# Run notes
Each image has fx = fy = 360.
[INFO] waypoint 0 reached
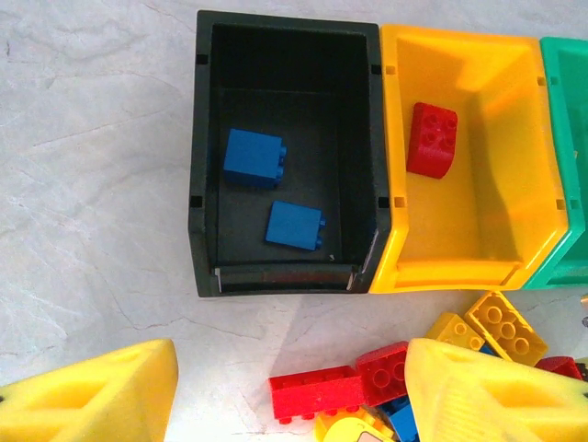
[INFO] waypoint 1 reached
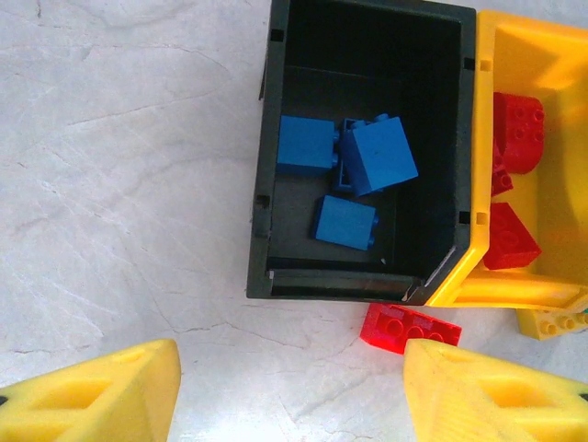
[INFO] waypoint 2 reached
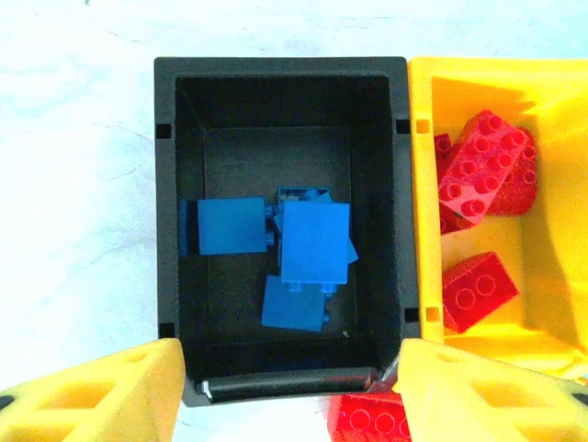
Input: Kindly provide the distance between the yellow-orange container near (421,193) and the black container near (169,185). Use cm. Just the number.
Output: 11.6
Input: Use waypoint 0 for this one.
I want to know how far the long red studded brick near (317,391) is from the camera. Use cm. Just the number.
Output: 24.4
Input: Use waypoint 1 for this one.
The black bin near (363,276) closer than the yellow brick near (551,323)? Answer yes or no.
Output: Yes
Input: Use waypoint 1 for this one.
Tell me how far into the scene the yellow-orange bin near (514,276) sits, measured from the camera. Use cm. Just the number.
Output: 25.0
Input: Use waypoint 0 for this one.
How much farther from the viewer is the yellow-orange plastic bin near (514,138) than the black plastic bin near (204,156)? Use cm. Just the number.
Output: 5.5
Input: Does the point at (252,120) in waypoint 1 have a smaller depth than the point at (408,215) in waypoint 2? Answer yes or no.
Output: No
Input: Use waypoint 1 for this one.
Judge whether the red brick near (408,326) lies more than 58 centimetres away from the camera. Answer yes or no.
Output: No
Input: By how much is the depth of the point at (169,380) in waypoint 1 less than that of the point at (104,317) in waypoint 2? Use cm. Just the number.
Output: 14.6
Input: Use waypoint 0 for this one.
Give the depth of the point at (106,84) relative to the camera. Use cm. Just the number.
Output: 29.0
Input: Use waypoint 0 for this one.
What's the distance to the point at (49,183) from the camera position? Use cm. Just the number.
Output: 27.2
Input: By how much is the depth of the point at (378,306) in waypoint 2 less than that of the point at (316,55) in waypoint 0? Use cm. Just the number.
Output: 6.1
